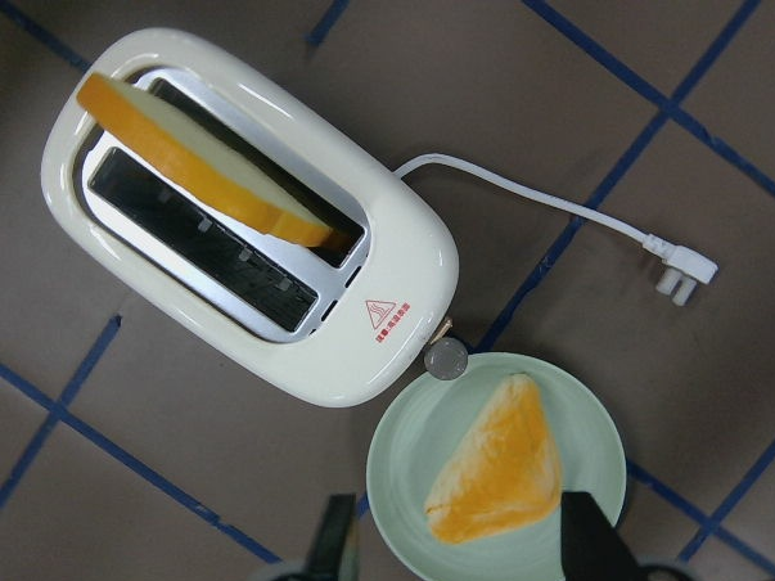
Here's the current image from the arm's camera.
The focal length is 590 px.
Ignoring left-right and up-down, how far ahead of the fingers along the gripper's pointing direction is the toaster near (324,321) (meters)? 0.156
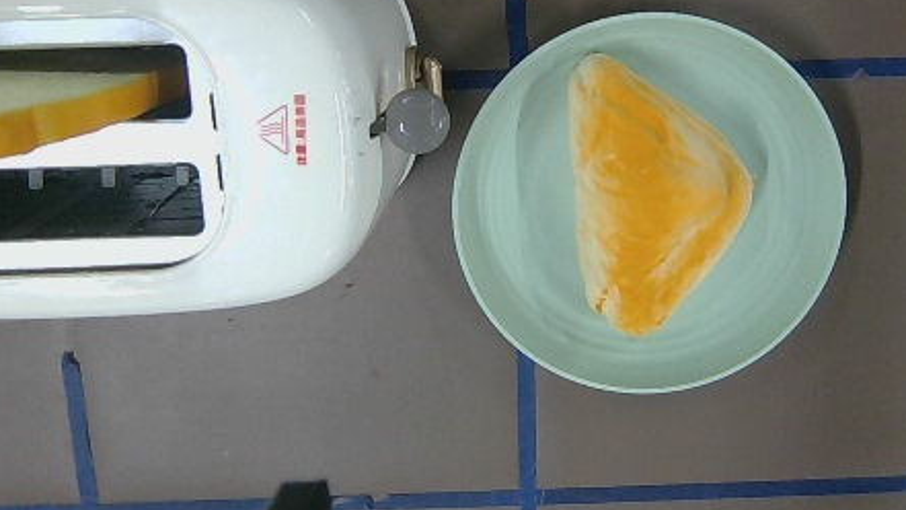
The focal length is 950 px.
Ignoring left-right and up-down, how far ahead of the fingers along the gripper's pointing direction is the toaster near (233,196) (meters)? 0.178
